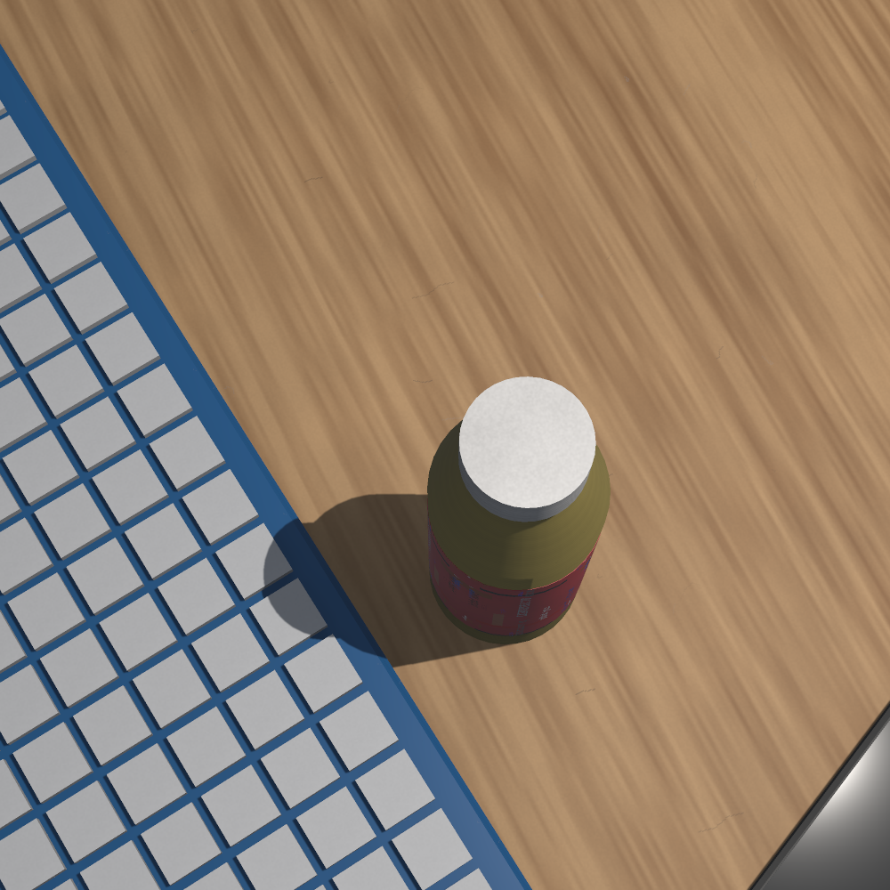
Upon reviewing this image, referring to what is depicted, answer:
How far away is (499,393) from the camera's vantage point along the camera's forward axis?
0.386 metres

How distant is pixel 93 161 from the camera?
550 millimetres

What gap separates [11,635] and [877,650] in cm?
24.9

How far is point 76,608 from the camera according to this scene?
494 mm

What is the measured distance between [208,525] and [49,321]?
0.260 ft

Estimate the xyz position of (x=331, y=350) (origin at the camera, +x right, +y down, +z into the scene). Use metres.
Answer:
(-0.035, -0.029, 0.533)

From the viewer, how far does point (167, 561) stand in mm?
498

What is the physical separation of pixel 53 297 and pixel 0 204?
35 millimetres

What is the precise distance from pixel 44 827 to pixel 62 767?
0.055ft

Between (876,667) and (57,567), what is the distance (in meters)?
0.238

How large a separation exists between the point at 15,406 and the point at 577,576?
0.580ft

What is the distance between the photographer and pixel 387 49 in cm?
56.1

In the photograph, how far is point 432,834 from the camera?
477 mm

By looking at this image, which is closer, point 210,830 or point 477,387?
point 210,830

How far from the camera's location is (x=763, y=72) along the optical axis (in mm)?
559

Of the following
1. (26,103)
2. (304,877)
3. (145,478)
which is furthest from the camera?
(26,103)

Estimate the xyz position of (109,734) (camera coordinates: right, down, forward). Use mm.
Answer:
(-93, 80, 484)

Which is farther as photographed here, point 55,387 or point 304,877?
point 55,387

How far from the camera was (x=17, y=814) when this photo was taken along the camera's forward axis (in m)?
0.478

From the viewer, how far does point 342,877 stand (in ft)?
1.555

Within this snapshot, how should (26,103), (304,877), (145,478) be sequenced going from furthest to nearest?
(26,103) > (145,478) > (304,877)

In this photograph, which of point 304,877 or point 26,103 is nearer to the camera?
point 304,877

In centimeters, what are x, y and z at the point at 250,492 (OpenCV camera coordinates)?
(-5.6, 1.4, 50.6)
